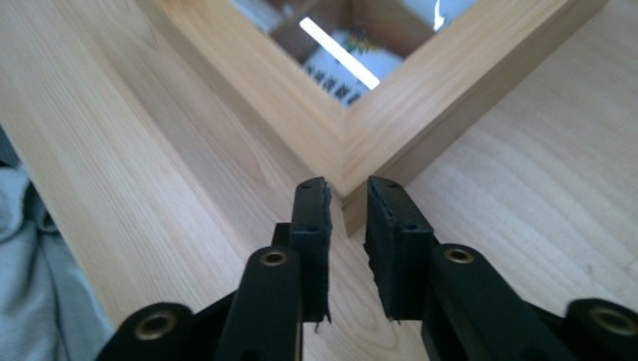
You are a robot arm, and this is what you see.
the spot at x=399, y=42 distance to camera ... 154 mm
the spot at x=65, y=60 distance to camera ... 254 mm
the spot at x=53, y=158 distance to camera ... 228 mm
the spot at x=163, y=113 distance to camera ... 228 mm
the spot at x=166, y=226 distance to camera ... 203 mm
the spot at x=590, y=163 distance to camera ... 185 mm
